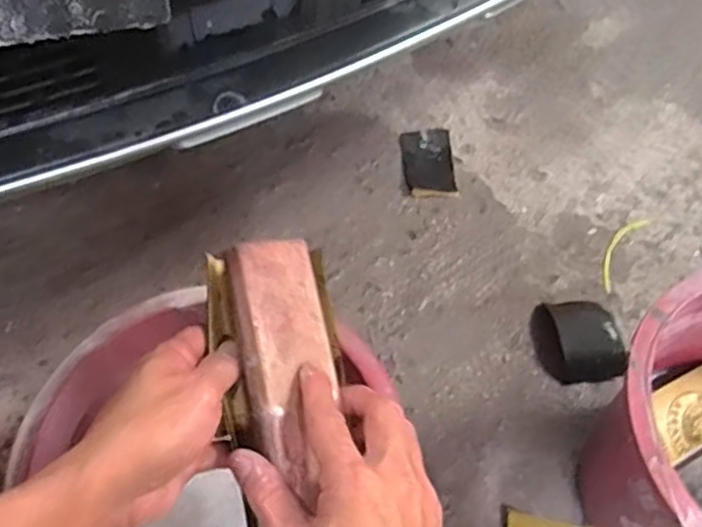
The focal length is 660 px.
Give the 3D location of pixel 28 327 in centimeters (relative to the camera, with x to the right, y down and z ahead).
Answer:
(-37.2, 7.4, 76.7)

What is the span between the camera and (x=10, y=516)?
29.0cm

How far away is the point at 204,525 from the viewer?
0.544 metres

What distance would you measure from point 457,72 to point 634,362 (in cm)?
66.1

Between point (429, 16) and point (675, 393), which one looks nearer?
point (429, 16)

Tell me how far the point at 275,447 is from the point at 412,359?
410mm

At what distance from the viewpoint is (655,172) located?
3.133 feet

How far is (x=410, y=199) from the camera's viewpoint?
90.3 cm

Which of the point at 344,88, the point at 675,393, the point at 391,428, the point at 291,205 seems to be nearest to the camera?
the point at 391,428

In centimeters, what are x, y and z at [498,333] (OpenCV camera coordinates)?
(17.5, 8.3, 78.7)

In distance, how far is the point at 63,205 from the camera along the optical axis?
2.840ft

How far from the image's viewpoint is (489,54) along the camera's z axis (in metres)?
1.089

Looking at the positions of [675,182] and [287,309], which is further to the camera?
[675,182]

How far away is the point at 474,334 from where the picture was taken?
0.784 metres

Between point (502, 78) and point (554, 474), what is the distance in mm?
628

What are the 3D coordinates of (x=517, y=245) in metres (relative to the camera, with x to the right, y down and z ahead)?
(0.217, -0.024, 0.867)

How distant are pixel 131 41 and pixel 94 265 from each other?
0.422 metres

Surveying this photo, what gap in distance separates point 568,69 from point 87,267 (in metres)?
0.794

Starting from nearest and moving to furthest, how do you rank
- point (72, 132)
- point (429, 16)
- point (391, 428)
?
point (391, 428)
point (72, 132)
point (429, 16)

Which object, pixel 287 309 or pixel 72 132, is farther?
pixel 72 132

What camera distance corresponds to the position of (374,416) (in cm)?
36.7

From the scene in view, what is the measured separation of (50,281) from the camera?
2.617 feet

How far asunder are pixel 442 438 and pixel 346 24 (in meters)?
0.429
